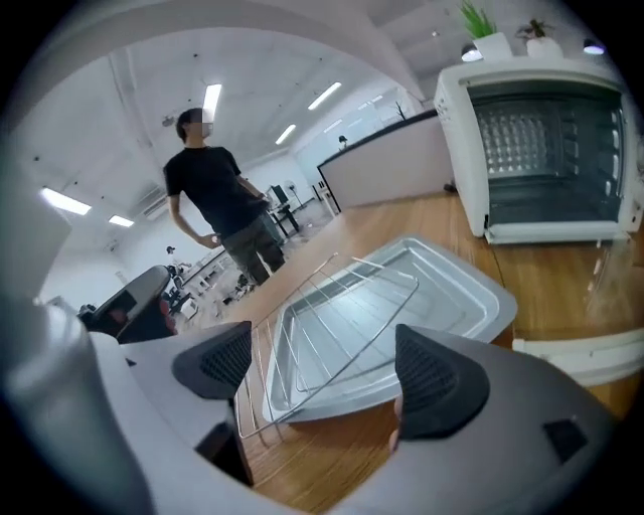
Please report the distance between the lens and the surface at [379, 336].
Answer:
About 7.2in
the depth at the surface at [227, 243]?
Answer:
About 35.6in
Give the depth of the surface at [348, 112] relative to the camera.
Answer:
About 144.7in
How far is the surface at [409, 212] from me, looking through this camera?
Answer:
About 16.2in
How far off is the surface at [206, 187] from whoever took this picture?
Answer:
About 29.2in
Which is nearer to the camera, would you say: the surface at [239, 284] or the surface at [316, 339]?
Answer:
The surface at [316, 339]
